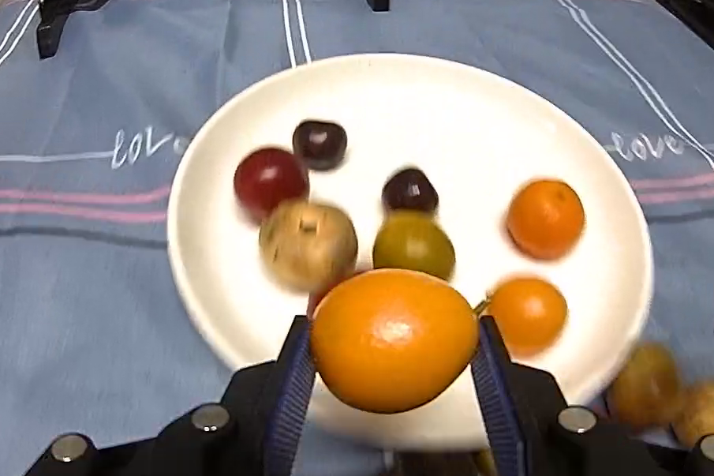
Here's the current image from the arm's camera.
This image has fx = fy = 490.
The tangerine located at x=547, y=213: how wide? In inches, please. Just the number. Answer: 1.7
How wide is the orange fruit located at x=393, y=335 where the fingers would close on it? In inches, please. Just the number. Answer: 1.5
Depth to the tangerine located at x=547, y=213, please. In inches, please. Just the number. Answer: 9.5
i need the depth for the white plate located at x=476, y=131
In inches, please. Just the number. Answer: 12.6
